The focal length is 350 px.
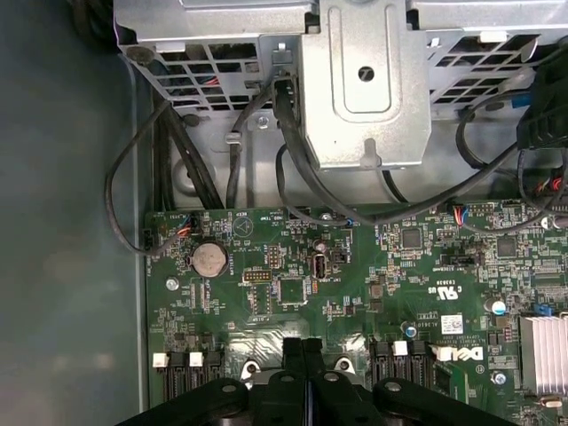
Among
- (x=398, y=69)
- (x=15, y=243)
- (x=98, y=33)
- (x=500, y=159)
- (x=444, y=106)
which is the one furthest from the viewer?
(x=444, y=106)

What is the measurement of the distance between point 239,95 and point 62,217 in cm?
11.2

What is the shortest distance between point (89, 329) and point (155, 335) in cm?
6.2

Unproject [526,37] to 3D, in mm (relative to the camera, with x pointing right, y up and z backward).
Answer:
(102, 75, -146)

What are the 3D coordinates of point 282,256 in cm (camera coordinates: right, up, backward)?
(0.0, -2.4, -21.4)

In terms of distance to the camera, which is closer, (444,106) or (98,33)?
(98,33)

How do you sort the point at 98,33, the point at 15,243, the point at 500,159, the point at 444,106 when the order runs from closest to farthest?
the point at 15,243 → the point at 98,33 → the point at 500,159 → the point at 444,106

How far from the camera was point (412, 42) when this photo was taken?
135 mm

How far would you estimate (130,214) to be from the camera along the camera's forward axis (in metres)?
0.201

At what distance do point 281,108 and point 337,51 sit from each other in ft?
0.104

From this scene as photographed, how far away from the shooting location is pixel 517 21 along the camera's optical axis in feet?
0.455

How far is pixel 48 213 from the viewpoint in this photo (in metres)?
0.130

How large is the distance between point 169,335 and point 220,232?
70mm

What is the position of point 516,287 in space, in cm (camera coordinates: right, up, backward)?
(14.3, -4.3, -21.3)

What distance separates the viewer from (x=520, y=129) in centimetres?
17.0

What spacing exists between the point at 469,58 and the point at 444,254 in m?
0.110

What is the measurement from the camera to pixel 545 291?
21.2 centimetres

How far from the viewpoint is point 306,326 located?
0.697 ft

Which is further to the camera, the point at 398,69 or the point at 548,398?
the point at 548,398

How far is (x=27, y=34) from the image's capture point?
0.121m

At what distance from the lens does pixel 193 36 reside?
0.137 metres

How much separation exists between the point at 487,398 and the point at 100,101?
0.273 meters

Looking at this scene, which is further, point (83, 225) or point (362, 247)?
point (362, 247)
